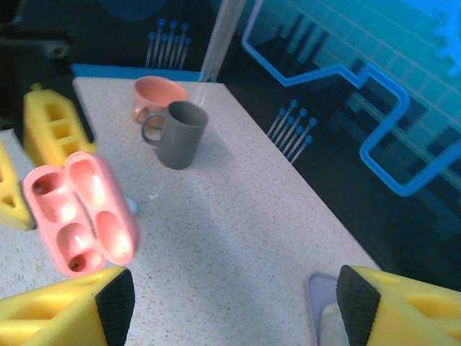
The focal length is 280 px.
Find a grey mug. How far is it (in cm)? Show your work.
Pixel: (186, 114)
Edges: (160, 160), (183, 101)
Size in the image = sqrt((183 - 160)^2 + (160 - 101)^2) = 63 px
Physical size ≈ 12.7 cm
Distance = focal length * physical size / size in the image = 280 * 12.7 / 63 = 56.4 cm
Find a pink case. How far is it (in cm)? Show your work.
Pixel: (83, 218)
Edges: (40, 232), (124, 198)
Size in the image = sqrt((124 - 40)^2 + (232 - 198)^2) = 91 px
Physical size ≈ 4.2 cm
Distance = focal length * physical size / size in the image = 280 * 4.2 / 91 = 12.9 cm
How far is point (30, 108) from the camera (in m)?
0.14
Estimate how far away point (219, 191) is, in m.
0.58
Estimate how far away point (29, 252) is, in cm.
37.1
